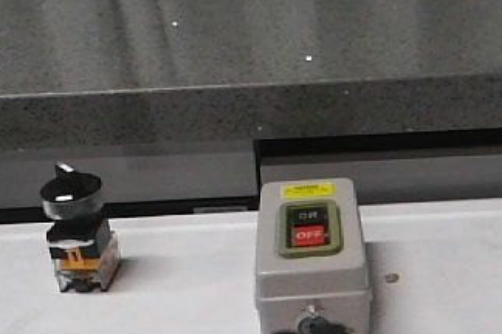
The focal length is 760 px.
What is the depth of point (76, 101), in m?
0.49
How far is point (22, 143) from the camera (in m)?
0.50
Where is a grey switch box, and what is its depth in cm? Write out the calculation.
Location: (313, 274)
Edge pixels: (256, 256), (366, 260)
Apparent size = √((366 - 256)² + (260 - 256)²) = 110 px
Physical size ≈ 5.6 cm
Depth = focal length · physical size / apparent size = 760 · 5.6 / 110 = 38.7 cm
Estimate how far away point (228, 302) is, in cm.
43.9
